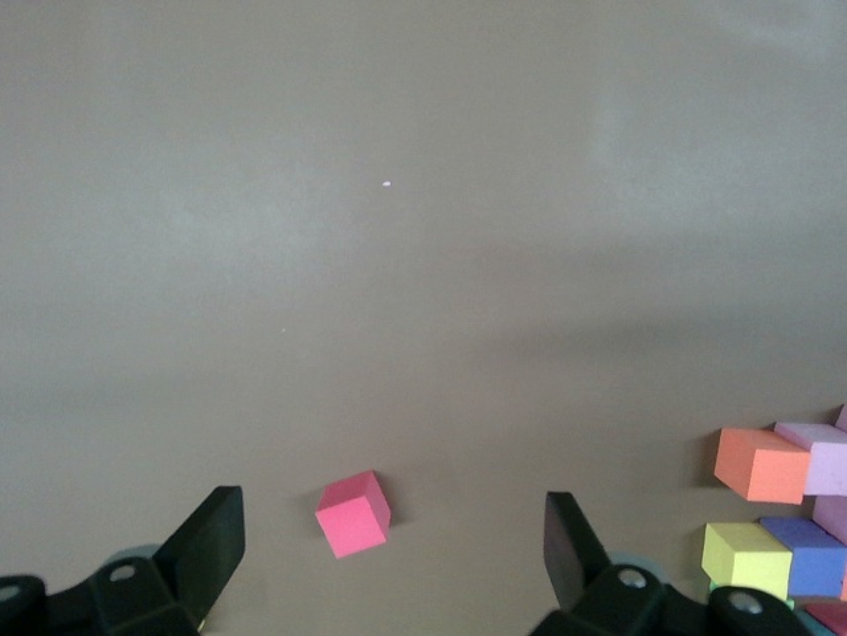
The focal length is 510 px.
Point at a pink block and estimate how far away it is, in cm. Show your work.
Pixel: (354, 513)
Edge pixels: (341, 480), (365, 548)
Apparent size = sqrt((365 - 341)**2 + (548 - 480)**2) = 72 px
True size ~ 8.1 cm
Depth = focal length * true size / apparent size = 510 * 8.1 / 72 = 57.4 cm
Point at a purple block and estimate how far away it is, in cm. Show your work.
Pixel: (818, 562)
Edge pixels: (801, 595), (804, 519)
Apparent size = sqrt((804 - 801)**2 + (595 - 519)**2) = 76 px
True size ~ 8.6 cm
Depth = focal length * true size / apparent size = 510 * 8.6 / 76 = 57.7 cm
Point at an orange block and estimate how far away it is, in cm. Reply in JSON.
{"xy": [762, 467], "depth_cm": 53.8}
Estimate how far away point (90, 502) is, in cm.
61.0
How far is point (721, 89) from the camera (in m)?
0.535
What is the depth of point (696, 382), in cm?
58.7
